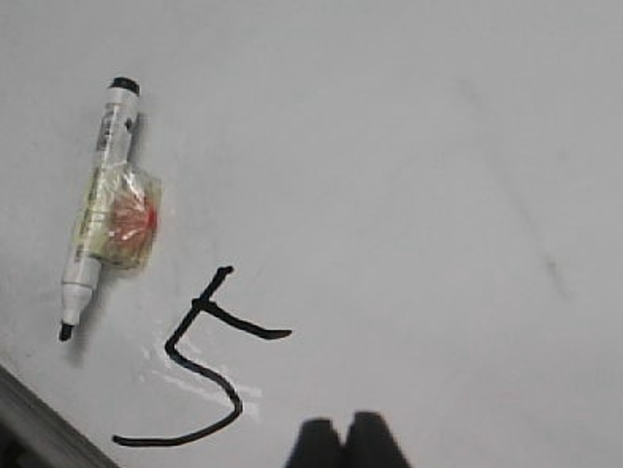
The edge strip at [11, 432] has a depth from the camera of 36 cm.
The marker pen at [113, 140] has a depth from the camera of 37 cm.
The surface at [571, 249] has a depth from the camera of 29 cm.
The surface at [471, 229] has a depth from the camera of 31 cm.
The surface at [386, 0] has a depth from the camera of 36 cm.
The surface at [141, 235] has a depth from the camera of 37 cm.
